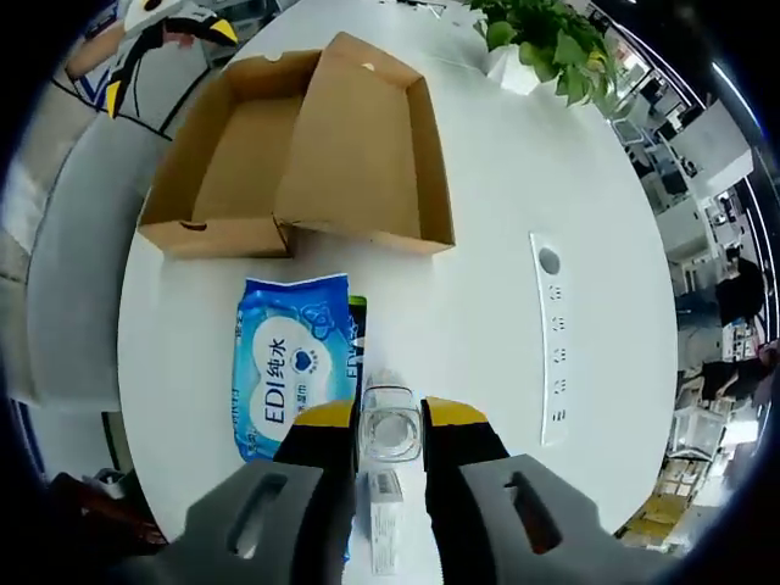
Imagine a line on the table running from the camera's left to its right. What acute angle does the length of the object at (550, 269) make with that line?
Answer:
~90 degrees
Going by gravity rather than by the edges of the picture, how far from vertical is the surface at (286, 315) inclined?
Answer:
~87 degrees
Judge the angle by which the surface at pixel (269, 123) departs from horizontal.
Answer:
~1 degree
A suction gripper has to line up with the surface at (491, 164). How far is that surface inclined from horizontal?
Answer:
~0 degrees
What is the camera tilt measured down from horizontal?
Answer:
~75 degrees
